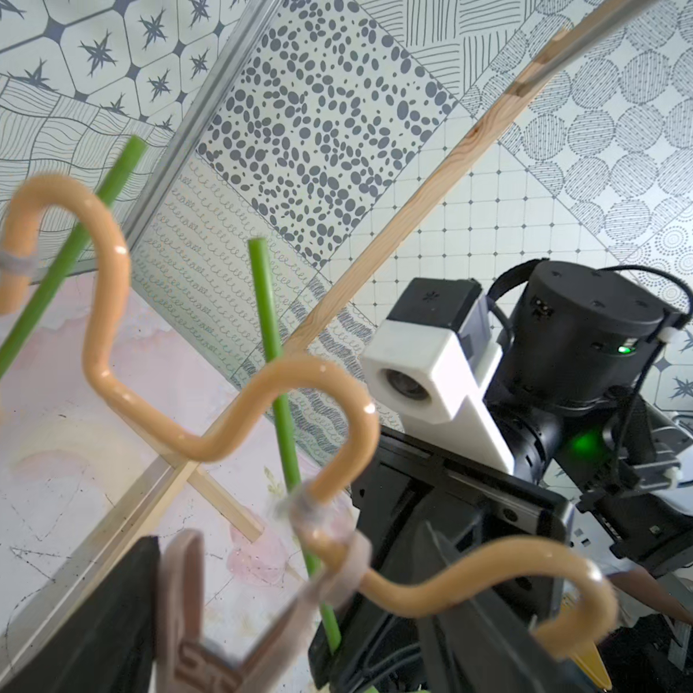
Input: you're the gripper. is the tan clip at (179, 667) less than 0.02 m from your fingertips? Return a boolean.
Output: False
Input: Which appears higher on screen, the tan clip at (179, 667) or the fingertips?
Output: The fingertips
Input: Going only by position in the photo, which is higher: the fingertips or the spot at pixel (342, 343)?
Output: The spot at pixel (342, 343)
